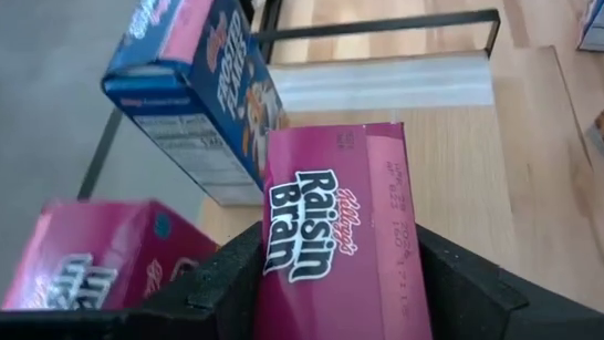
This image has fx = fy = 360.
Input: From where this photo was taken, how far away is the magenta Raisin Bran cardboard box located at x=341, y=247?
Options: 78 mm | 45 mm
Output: 78 mm
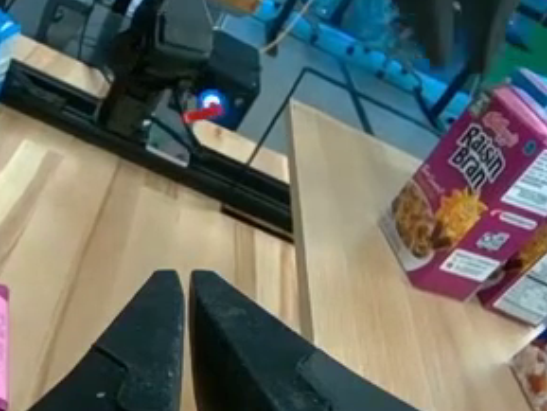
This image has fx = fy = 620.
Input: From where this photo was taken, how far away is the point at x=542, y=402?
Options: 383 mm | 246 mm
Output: 383 mm
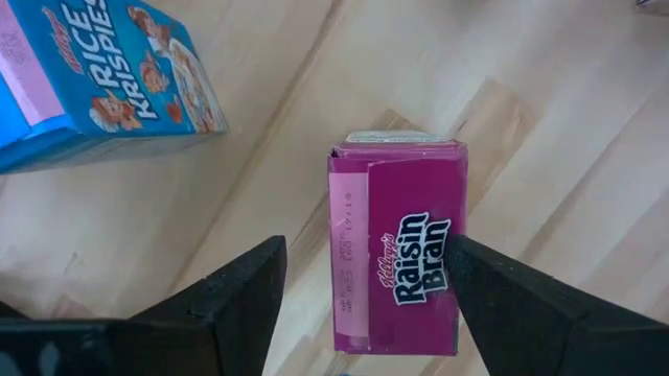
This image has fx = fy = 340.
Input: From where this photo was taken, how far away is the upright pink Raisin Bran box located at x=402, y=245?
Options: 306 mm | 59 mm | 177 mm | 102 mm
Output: 102 mm
